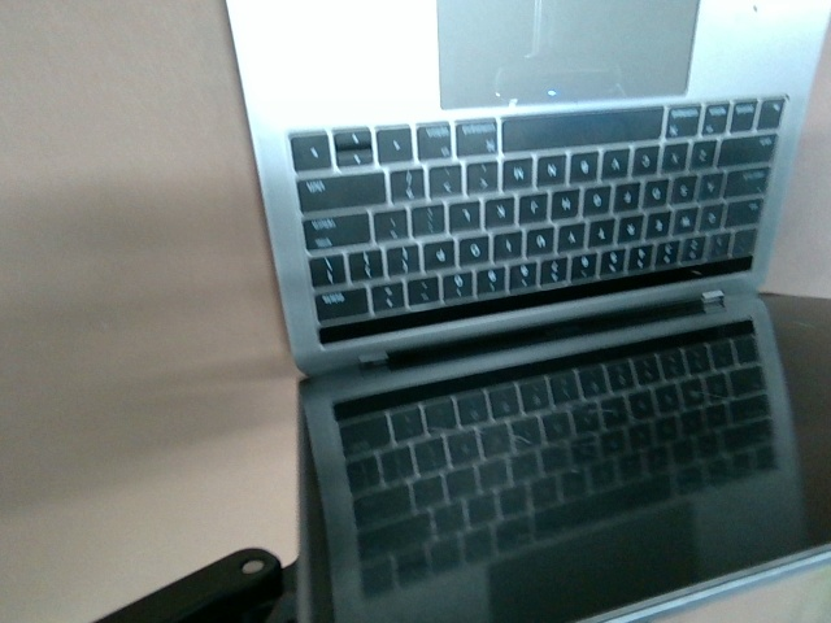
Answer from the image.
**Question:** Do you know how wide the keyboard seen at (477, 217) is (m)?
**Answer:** Roughly 0.102 m

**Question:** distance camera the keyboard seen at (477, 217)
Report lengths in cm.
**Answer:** Roughly 25.6 cm

